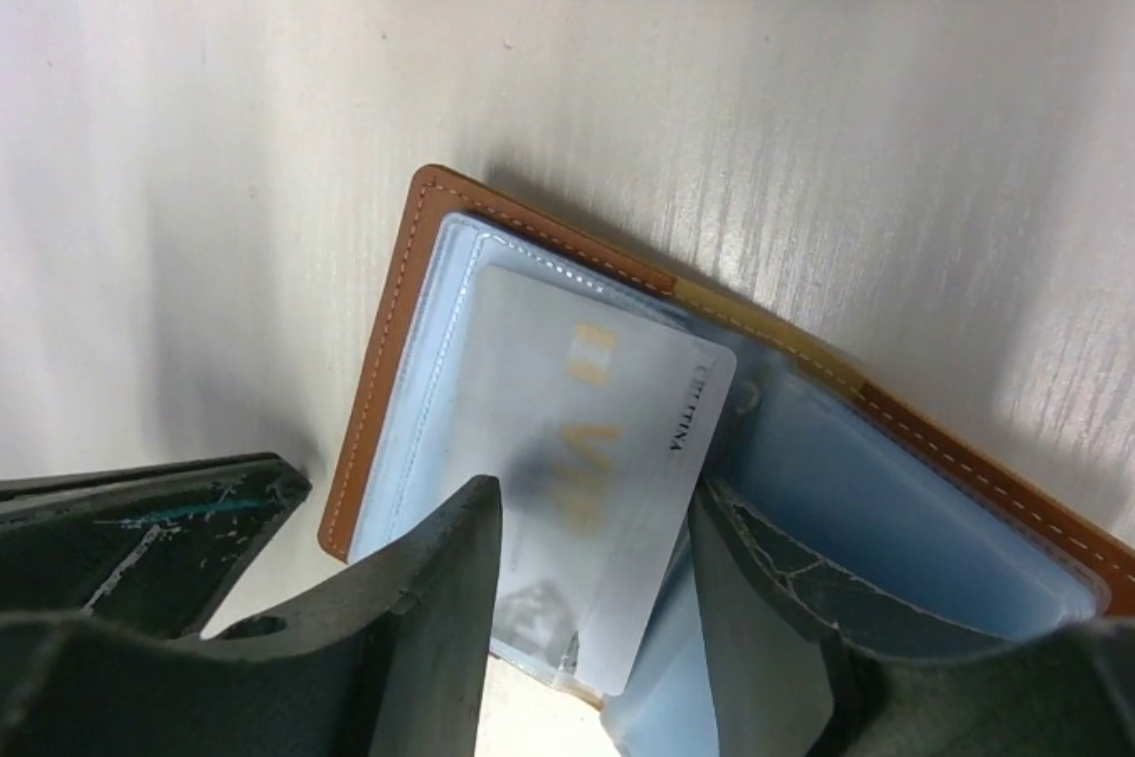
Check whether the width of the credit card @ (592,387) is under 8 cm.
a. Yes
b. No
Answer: a
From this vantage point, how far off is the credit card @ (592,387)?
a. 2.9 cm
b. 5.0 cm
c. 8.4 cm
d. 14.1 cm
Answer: d
